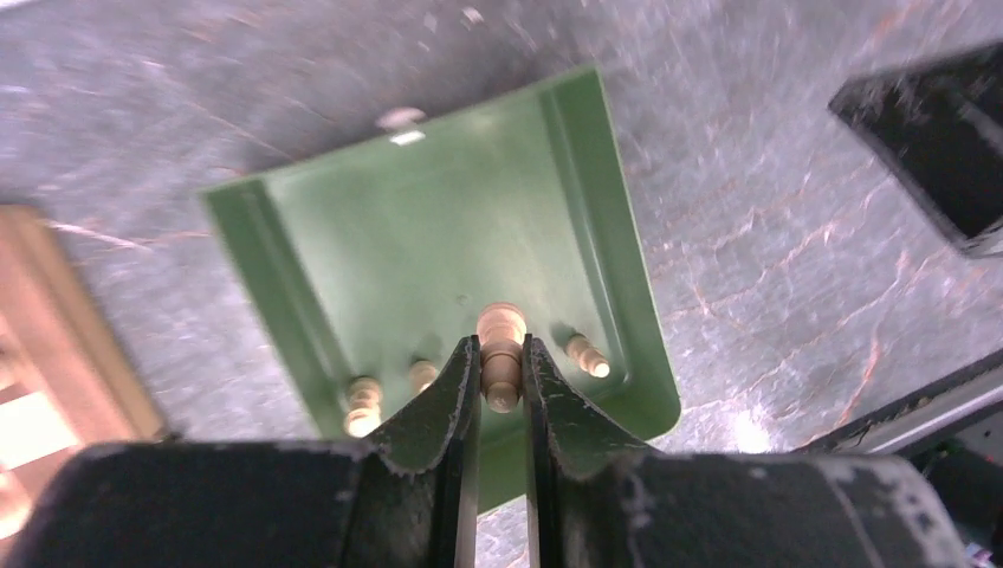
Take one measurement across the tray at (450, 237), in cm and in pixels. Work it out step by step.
Real size ≈ 18.6 cm
Opposite edges: (282, 361), (640, 245)
Size in the image = √((640 − 282)² + (361 − 245)²) = 376 px
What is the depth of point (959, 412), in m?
0.40
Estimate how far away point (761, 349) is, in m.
0.36
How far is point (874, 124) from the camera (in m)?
0.17
